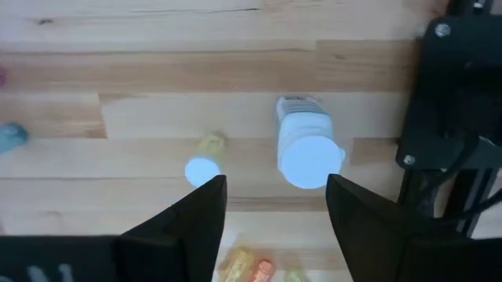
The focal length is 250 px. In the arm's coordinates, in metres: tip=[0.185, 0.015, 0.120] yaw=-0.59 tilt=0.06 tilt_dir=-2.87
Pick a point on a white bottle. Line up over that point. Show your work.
White bottle: pixel (305, 149)
Spot straight below the gripper: (271, 105)
Offset right in the picture ≈ 0.019 m
Offset up in the picture ≈ -0.005 m
Picture right, in the arm's axes = (cos(yaw), sin(yaw)) = (cos(-0.59), sin(-0.59)) = (0.831, -0.556)
Picture up, in the arm's axes = (-sin(yaw), cos(yaw)) = (0.556, 0.831)
Move = offset right · picture right + offset up · picture up = 0.019 · (0.831, -0.556) + (-0.005) · (0.556, 0.831) = (0.013, -0.015) m
Goal = tip + move = (0.185, 0.015) + (0.013, -0.015) = (0.198, 0.000) m
Distance to move = √(0.013² + (-0.015)²) = 0.01985 m
Already lined up (within 0.02 m)? 0.01985 < 0.02, so yes
